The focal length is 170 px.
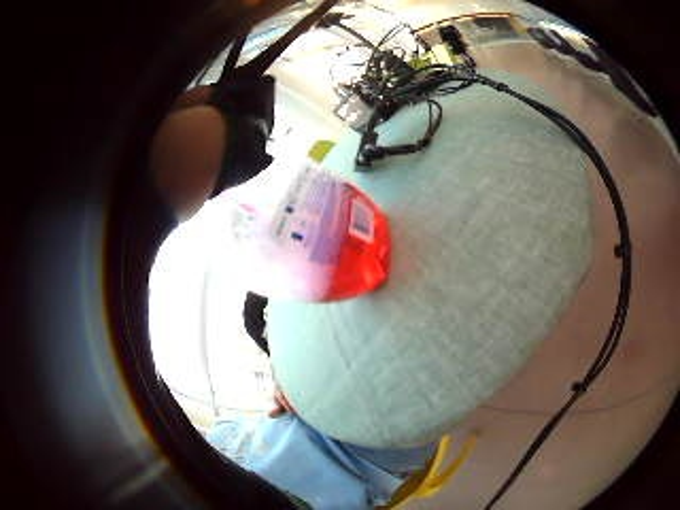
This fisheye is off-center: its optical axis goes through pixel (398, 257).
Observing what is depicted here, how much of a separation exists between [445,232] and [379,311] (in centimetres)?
6.7

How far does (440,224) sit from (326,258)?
6.9 centimetres

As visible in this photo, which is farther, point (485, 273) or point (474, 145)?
point (474, 145)

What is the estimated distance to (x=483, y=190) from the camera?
0.088 meters

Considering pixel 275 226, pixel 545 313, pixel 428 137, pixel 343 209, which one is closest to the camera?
pixel 545 313

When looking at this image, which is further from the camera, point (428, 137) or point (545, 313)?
point (428, 137)

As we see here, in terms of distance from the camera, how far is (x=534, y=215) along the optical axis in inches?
2.43

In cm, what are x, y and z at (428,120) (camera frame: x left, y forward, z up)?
(-3.9, 18.0, 18.0)

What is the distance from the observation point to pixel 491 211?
80 millimetres

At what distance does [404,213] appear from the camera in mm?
131

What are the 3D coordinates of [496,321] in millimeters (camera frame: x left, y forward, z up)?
(-40, 61, -27)

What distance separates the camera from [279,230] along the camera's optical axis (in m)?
0.073

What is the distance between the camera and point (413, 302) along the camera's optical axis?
3.84 inches

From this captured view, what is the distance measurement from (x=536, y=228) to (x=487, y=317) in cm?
4.5

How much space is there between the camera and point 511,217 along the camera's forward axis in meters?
0.071

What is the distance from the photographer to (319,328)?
0.557ft

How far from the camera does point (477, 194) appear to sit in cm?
9.0

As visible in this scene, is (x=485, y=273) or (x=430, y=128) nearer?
(x=485, y=273)

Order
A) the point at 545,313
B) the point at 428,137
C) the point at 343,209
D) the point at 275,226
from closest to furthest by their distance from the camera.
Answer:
1. the point at 545,313
2. the point at 275,226
3. the point at 343,209
4. the point at 428,137

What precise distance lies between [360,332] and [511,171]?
0.149 m

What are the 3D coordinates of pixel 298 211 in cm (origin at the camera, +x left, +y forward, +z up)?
(5.2, 8.0, 2.4)

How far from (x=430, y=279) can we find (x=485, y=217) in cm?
4.4

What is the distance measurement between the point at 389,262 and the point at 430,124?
0.167m
